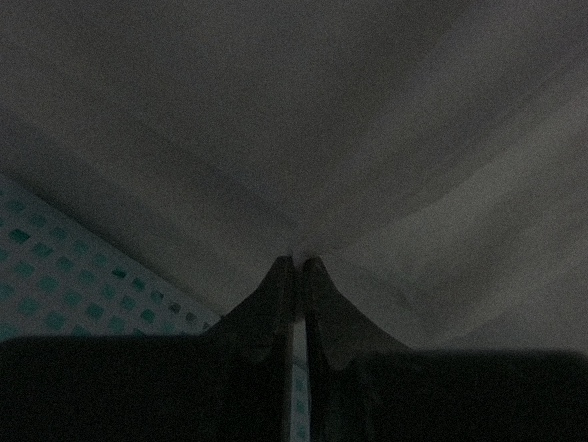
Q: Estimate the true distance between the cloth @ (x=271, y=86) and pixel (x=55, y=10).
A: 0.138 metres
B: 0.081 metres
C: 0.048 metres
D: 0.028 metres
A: B
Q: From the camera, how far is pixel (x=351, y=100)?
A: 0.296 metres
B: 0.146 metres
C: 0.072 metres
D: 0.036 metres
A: B
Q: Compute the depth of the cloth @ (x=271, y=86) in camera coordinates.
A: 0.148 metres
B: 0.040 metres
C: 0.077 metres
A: A
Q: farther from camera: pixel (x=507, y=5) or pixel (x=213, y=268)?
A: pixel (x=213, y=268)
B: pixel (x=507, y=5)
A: A
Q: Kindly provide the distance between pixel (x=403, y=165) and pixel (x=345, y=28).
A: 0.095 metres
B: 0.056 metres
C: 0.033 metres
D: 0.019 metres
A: B
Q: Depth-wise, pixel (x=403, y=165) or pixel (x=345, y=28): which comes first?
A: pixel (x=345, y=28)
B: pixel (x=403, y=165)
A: A
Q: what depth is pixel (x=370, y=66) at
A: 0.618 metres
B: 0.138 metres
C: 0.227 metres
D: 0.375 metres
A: B
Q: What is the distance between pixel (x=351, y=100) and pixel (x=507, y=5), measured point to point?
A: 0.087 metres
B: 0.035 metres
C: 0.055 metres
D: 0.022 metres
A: C
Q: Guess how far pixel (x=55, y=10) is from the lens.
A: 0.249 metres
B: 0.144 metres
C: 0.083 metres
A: B
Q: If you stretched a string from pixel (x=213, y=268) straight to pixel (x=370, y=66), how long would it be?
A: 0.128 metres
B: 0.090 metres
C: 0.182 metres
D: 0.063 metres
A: A
